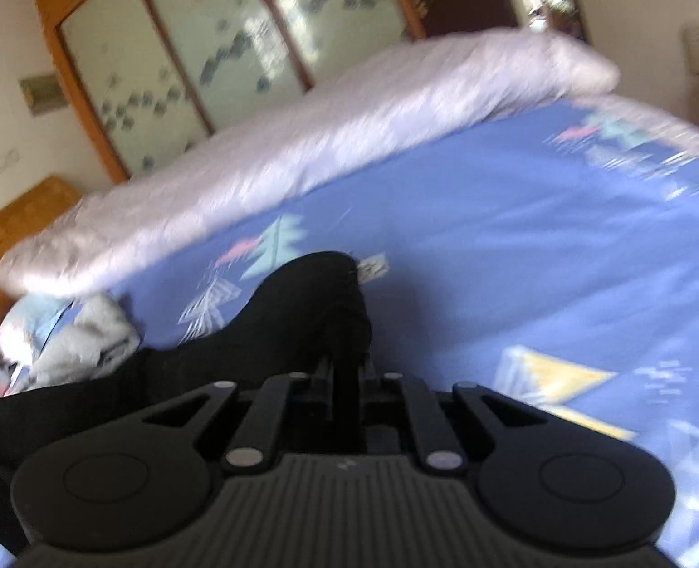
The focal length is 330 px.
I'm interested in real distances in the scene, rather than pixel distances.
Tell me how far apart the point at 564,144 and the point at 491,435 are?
2.025 ft

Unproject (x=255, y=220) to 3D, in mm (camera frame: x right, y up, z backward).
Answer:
(-192, 130, -670)

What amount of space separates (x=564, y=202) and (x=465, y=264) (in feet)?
0.57

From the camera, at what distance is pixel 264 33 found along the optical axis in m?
1.61

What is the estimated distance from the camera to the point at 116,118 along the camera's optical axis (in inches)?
67.51

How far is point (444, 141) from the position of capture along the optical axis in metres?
0.65

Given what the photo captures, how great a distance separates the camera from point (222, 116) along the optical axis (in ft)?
6.20

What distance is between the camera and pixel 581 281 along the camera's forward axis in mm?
274

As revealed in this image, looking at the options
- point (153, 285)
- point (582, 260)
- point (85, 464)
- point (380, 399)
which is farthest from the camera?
point (153, 285)

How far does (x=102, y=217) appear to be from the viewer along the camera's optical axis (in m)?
1.07

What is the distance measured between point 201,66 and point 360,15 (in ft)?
3.44

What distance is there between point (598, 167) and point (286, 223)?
54.4cm

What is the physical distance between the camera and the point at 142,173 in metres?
1.99

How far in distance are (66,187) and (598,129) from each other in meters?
2.26

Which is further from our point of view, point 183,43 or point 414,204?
point 183,43

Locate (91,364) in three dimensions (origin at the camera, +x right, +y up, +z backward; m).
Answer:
(-0.414, -0.131, -0.420)

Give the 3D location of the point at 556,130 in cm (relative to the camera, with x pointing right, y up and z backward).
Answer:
(41.4, 30.4, -53.4)

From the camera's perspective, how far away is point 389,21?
1.64 m

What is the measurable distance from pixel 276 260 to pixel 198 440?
18.13 inches

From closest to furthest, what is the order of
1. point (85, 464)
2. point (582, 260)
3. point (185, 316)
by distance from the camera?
point (85, 464), point (582, 260), point (185, 316)

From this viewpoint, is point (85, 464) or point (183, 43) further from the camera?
point (183, 43)

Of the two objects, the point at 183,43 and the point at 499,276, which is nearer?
the point at 499,276

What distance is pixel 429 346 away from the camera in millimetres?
291
